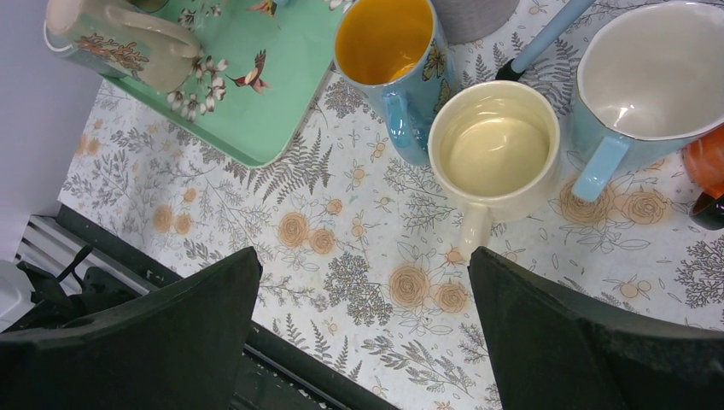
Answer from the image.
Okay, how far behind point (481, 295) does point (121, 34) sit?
approximately 30.4 cm
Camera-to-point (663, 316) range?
approximately 27.5 cm
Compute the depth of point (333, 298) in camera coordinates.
approximately 38.5 cm
